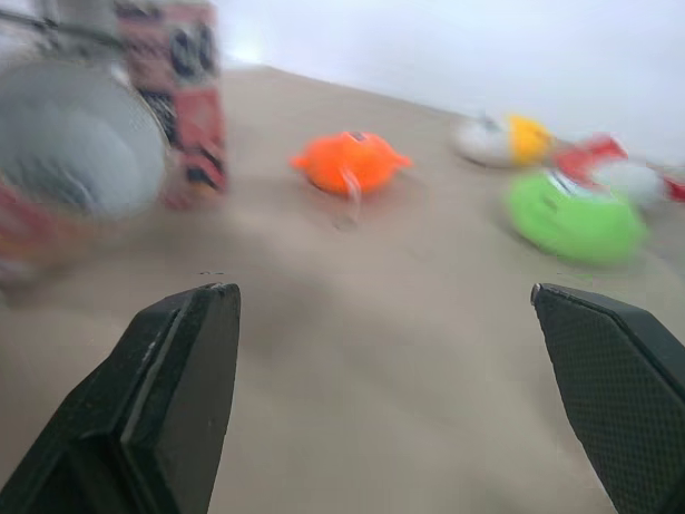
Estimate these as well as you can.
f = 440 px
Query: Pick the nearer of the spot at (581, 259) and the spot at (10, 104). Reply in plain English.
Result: I'd say the spot at (10, 104).
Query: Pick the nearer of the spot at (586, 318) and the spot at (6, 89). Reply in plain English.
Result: I'd say the spot at (586, 318).
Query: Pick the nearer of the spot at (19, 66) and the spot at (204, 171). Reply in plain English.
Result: I'd say the spot at (19, 66).
